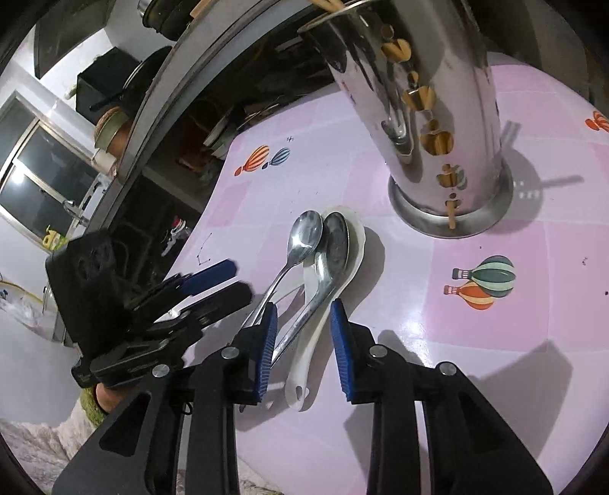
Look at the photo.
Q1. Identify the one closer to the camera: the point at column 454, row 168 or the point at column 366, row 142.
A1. the point at column 454, row 168

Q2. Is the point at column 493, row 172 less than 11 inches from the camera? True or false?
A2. true

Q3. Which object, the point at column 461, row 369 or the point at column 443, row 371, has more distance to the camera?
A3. the point at column 461, row 369

